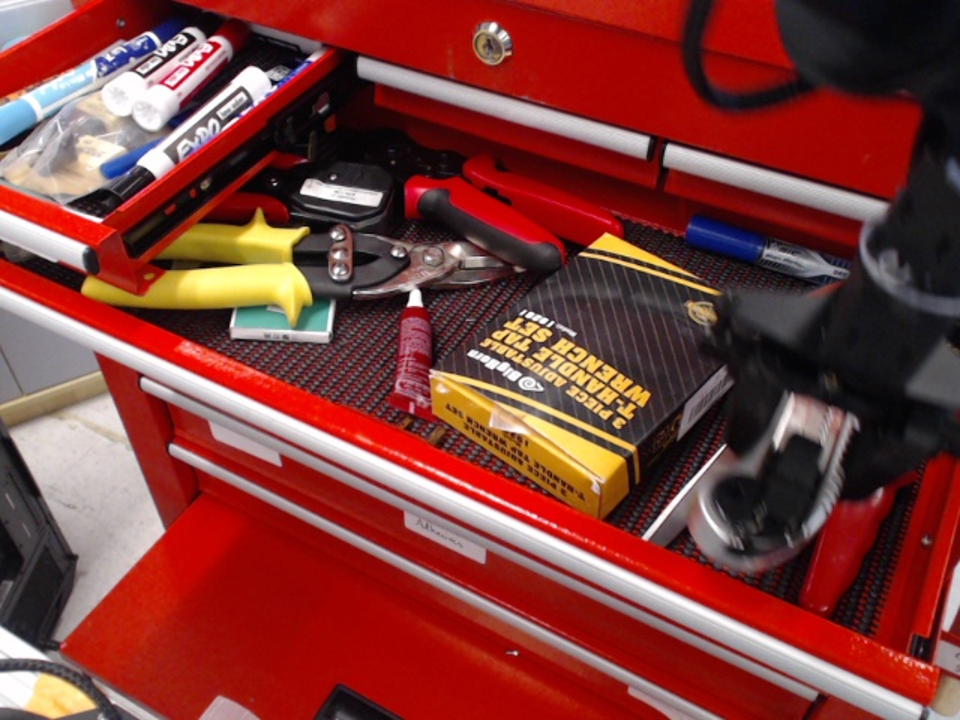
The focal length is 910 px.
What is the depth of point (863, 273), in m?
0.264
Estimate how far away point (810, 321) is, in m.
0.297
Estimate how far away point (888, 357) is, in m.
0.276
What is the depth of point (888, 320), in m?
0.266
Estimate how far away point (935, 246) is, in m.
0.241
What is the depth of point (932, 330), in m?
0.261
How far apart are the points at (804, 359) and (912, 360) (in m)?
0.043
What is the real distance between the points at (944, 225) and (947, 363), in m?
0.072
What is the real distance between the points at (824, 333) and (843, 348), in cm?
1.0
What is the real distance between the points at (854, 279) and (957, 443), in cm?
6.8
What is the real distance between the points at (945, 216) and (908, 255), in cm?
1.8
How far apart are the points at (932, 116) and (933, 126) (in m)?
0.005
